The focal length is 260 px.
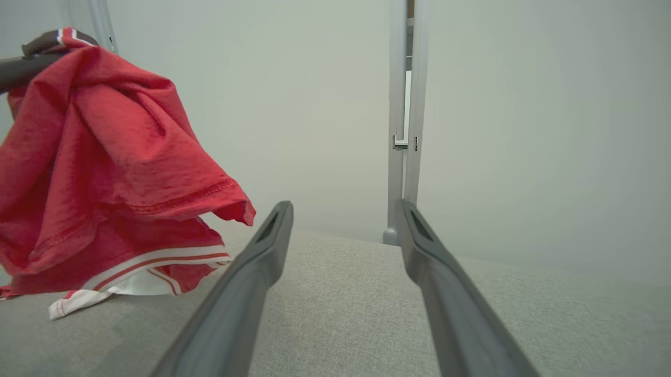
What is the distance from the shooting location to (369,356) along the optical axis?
0.242m

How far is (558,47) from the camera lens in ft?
1.543

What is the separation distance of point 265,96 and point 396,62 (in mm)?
378

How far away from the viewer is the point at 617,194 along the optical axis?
1.655ft

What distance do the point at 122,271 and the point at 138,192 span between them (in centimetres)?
7.9

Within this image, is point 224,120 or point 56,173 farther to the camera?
point 224,120

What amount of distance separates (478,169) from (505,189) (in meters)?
0.072

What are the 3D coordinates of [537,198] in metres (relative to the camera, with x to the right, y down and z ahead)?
(0.444, 0.023, 0.566)

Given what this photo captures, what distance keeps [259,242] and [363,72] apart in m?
0.623

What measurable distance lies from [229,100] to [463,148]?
680 mm

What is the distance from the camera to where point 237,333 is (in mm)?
62

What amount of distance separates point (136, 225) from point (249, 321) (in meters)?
0.178

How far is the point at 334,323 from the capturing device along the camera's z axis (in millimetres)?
281

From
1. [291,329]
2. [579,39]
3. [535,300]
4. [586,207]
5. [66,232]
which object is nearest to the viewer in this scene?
[66,232]

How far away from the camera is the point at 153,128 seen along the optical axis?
0.585 ft

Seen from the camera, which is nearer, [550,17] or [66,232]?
[66,232]

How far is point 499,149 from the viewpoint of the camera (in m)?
0.564

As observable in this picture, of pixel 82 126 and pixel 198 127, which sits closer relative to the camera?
pixel 82 126

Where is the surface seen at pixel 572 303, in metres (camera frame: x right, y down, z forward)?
(0.277, 0.136, 0.295)

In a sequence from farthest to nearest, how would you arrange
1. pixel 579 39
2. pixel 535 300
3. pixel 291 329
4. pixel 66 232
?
pixel 579 39
pixel 535 300
pixel 291 329
pixel 66 232

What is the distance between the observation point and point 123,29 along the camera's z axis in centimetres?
87.4

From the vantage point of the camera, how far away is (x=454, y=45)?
0.535m

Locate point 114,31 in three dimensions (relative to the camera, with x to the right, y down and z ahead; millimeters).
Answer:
(-801, -568, 894)
